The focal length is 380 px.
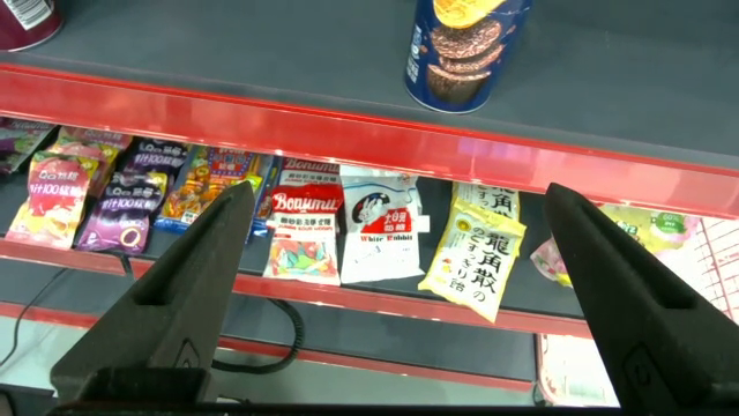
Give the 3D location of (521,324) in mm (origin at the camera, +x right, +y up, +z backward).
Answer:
(260, -195, -662)

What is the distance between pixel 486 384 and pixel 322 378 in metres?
0.41

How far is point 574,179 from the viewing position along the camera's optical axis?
0.942 ft

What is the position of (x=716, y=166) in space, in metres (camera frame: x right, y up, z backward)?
(0.252, 0.033, -0.281)

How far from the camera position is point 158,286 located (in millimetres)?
83

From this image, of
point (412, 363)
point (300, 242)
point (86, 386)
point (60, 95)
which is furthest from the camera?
point (412, 363)

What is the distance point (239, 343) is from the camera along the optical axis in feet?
3.09

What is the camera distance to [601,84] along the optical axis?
301mm

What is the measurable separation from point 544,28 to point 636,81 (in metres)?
0.09

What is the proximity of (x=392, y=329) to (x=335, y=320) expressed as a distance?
0.14 meters

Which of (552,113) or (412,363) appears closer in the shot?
(552,113)

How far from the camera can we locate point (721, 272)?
56.5 centimetres

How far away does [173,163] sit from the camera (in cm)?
70.3

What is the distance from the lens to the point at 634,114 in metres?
0.29

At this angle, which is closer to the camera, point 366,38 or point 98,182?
point 366,38

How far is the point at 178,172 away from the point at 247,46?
0.47 meters

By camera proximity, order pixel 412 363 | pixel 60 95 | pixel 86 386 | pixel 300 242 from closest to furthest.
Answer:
pixel 86 386, pixel 60 95, pixel 300 242, pixel 412 363

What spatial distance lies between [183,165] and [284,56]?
1.579 ft

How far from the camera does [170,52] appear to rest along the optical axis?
286 mm

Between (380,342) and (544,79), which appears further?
(380,342)

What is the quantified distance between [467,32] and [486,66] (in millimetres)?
32

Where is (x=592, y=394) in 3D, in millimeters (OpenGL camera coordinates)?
(540, -446, -935)

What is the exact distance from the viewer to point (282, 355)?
3.101 feet
